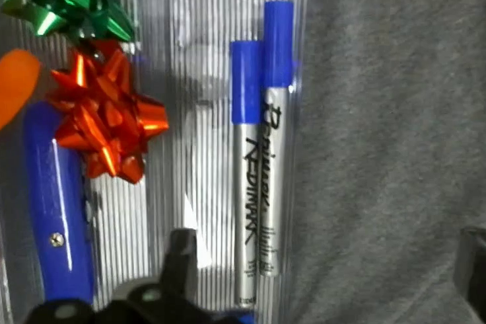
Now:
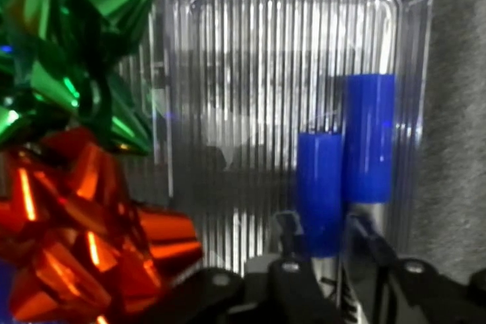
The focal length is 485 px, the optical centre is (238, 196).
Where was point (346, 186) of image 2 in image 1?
[263, 77]
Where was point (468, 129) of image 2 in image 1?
[348, 43]
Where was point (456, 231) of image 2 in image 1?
[342, 115]
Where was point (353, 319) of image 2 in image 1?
[268, 168]
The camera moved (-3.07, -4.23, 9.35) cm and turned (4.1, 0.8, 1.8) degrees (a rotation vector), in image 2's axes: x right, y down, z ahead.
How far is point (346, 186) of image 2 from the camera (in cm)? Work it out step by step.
In image 1: (263, 77)
Lens distortion: small
Without the rotation = (263, 77) rotated by (-4.1, -0.8, -1.8) degrees = (253, 113)
Disparity in x = 253 - 346 = -93 px
Pixels from centre = 253 - 238 = 15 px
Depth = (focal length * move right - pixels from centre * move ahead) / disparity = (485 * (-3.07) - 15 * 9.35) / (-93) = (-1488.95 - 140.25) / (-93) = -1629.2 / (-93) = 17.5 cm
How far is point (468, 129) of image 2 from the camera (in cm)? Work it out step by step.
In image 1: (348, 43)
Lens distortion: small
Without the rotation = (348, 43) rotated by (-4.1, -0.8, -1.8) degrees = (335, 78)
Disparity in x = 335 - 468 = -133 px
Pixels from centre = 335 - 238 = 97 px
Depth = (focal length * move right - pixels from centre * move ahead) / disparity = (485 * (-3.07) - 97 * 9.35) / (-133) = (-1488.95 - 906.95) / (-133) = -2395.9 / (-133) = 18.0 cm
